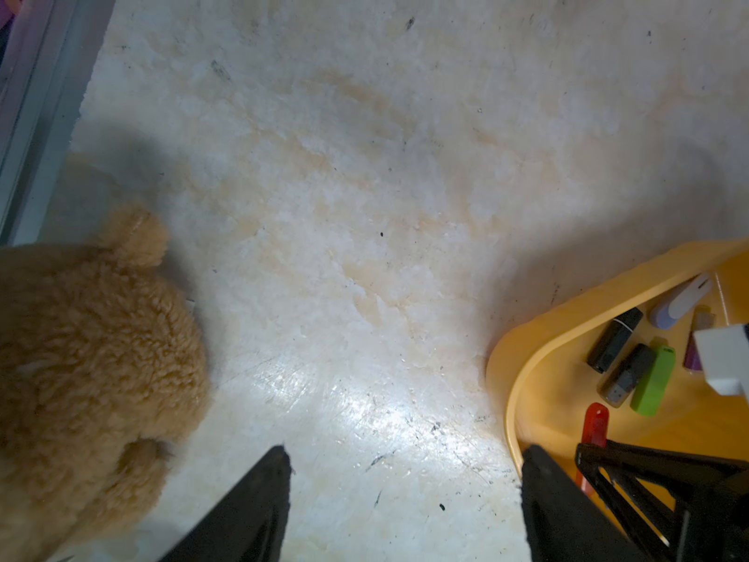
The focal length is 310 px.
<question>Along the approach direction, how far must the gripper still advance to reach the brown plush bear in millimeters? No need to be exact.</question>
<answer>Roughly 46 millimetres.</answer>
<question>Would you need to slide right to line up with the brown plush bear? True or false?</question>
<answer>False</answer>
